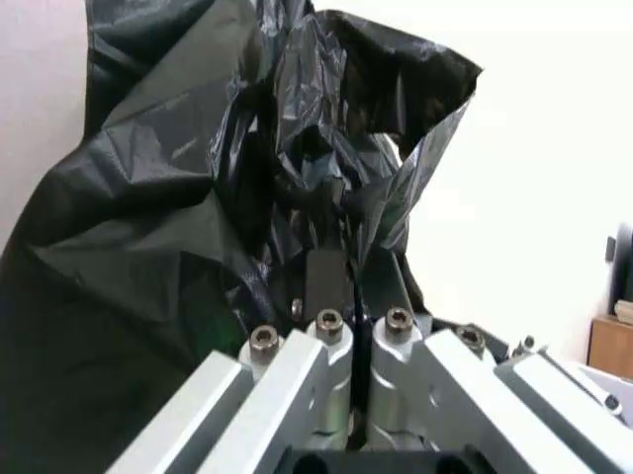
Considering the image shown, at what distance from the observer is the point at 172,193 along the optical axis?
152mm

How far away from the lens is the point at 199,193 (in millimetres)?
155
